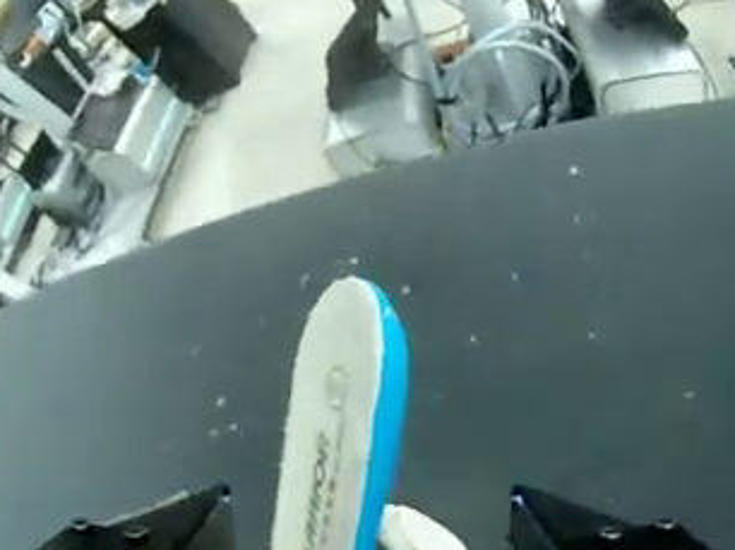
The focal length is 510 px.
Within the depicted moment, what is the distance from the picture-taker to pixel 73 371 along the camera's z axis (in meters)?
0.366

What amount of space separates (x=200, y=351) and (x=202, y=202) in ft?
5.067

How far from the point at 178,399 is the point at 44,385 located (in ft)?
0.666

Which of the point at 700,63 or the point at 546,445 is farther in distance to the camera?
the point at 700,63

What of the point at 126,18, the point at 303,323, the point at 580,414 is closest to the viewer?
the point at 580,414

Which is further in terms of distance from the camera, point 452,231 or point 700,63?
point 700,63

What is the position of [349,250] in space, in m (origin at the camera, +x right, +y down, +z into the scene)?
(-0.010, -0.013, 0.278)

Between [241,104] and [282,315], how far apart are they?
1886 mm

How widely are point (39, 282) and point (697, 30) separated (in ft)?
9.350

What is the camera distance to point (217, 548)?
0.087 metres

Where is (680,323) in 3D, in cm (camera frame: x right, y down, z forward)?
(12.7, 1.7, 17.8)

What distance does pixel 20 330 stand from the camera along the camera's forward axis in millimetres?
464

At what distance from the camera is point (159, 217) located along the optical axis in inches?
72.41

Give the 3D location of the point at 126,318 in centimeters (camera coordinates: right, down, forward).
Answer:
(-18.4, 3.0, 35.7)

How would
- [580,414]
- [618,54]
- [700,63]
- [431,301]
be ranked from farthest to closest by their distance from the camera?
[618,54], [700,63], [431,301], [580,414]

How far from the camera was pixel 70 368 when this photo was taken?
370 mm

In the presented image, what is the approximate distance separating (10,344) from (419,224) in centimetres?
48.0

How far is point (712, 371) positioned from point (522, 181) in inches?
5.14

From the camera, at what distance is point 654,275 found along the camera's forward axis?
19.3 cm

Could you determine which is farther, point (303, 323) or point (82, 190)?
point (82, 190)

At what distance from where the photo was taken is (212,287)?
0.320 meters

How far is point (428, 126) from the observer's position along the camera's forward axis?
996mm

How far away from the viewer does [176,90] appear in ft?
6.718
